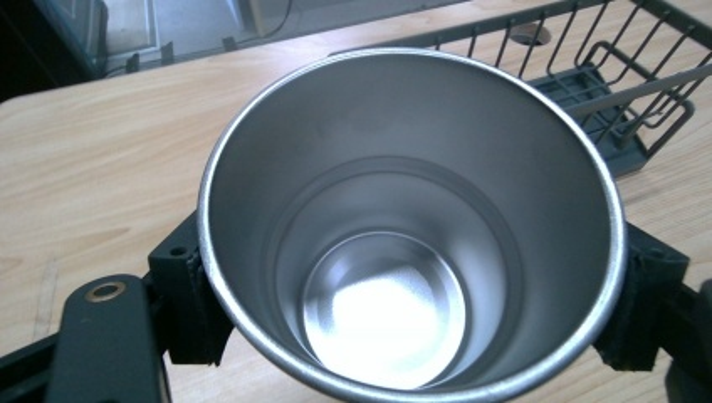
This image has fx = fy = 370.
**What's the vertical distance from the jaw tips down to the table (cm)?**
13.3

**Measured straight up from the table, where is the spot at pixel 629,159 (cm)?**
1.5

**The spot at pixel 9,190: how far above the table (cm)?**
0.0

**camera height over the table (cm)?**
23.2

